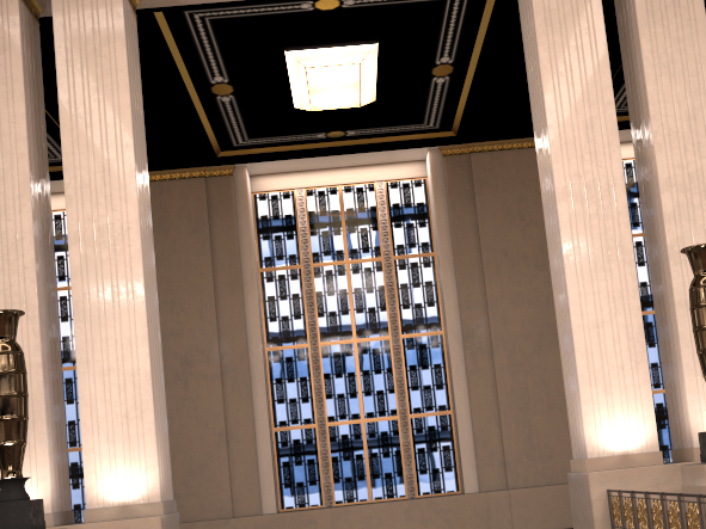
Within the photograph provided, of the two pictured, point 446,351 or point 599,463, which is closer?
point 599,463

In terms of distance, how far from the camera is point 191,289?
1700 centimetres

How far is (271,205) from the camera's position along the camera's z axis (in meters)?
18.0

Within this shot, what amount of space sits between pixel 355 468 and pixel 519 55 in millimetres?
7148

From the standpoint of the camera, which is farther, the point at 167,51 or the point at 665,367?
the point at 167,51

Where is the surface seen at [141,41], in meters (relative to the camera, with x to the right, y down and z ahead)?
(-2.43, -2.55, 12.48)

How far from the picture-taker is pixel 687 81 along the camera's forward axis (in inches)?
417

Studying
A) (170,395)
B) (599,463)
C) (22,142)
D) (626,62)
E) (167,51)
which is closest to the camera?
(599,463)

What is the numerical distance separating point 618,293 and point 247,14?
5394 mm

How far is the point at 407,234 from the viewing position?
58.5ft

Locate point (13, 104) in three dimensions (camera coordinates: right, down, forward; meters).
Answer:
(-3.31, -1.55, 10.58)

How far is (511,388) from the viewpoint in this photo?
16660mm

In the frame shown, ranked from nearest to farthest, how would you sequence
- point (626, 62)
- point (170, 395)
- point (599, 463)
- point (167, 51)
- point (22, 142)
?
point (599, 463) → point (22, 142) → point (626, 62) → point (167, 51) → point (170, 395)

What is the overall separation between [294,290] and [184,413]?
277 centimetres

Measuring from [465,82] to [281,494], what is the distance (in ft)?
23.4

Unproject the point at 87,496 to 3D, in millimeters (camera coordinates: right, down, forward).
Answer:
(-2488, 2175, 9810)

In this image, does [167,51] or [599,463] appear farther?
[167,51]

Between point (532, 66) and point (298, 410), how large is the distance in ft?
26.7

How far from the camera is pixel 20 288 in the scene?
10209 millimetres

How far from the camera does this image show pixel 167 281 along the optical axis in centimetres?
1704

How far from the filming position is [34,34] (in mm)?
11224

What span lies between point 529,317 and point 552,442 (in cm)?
205

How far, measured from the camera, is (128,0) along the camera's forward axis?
11104 mm
